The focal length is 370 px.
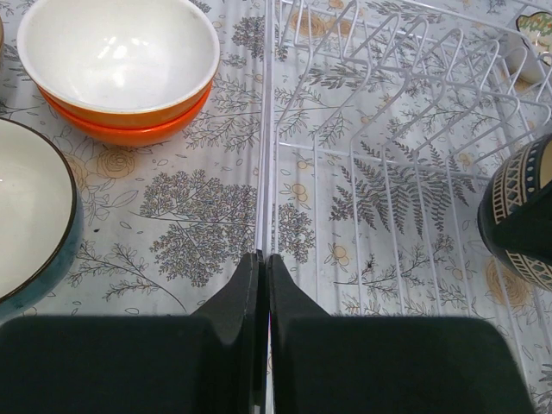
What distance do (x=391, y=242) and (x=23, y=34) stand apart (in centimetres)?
28.8

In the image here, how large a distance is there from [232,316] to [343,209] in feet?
0.772

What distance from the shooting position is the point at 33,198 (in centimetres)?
24.3

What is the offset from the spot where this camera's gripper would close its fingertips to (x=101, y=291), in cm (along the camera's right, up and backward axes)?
(-10.7, -3.4, -8.4)

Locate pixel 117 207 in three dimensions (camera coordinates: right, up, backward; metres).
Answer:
(-0.112, 0.000, -0.259)

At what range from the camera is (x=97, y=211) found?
254 millimetres

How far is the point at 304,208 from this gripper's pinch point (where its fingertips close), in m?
0.152

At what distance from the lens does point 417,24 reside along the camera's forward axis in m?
0.420

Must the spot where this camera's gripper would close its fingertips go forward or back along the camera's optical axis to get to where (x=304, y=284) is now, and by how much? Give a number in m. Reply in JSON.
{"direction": "forward", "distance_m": 0.121}

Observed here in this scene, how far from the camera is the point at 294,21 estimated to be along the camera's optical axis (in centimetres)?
39.1

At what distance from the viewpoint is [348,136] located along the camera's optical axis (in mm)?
342

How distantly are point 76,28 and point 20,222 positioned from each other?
0.134 m

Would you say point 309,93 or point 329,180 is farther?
point 309,93

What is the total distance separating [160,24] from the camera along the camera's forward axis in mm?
262

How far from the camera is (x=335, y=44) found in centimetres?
39.2

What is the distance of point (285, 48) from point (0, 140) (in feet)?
0.858

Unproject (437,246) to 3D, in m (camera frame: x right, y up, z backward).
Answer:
(0.137, -0.033, -0.315)

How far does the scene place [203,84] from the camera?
22.6 centimetres

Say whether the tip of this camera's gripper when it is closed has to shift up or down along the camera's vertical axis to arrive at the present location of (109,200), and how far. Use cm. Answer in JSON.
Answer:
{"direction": "up", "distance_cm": 2.5}

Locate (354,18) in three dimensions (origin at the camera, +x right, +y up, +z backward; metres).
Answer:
(0.083, 0.199, -0.393)

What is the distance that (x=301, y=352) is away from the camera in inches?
1.28

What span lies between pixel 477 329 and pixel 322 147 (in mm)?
301

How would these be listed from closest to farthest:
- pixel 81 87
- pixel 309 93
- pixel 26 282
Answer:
pixel 26 282, pixel 81 87, pixel 309 93

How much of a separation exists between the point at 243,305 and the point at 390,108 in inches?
12.99

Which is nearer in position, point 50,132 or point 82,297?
point 82,297

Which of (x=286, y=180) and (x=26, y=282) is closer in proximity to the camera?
(x=26, y=282)

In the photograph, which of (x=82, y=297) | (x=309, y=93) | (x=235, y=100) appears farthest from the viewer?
(x=309, y=93)
